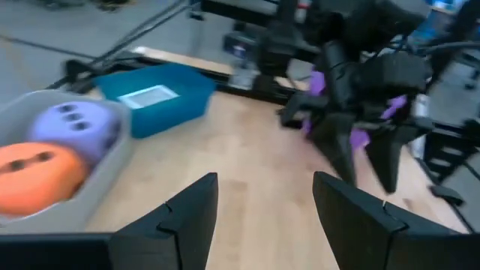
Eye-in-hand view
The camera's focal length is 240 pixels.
depth of the white-blue card
1) 459 millimetres
2) 1870 millimetres
3) 927 millimetres
4) 3776 millimetres
Answer: 1
depth of the purple die at (x=76, y=127)
1) 94 millimetres
2) 514 millimetres
3) 292 millimetres
4) 166 millimetres
Answer: 3
depth of the grey bin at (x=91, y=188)
1) 1556 millimetres
2) 871 millimetres
3) 273 millimetres
4) 487 millimetres
Answer: 3
depth of the orange die at (x=34, y=176)
1) 104 millimetres
2) 47 millimetres
3) 229 millimetres
4) 22 millimetres
Answer: 3
which way in the cam pic up or down so the jaws face the grey bin
1) down
2) up
Answer: 1
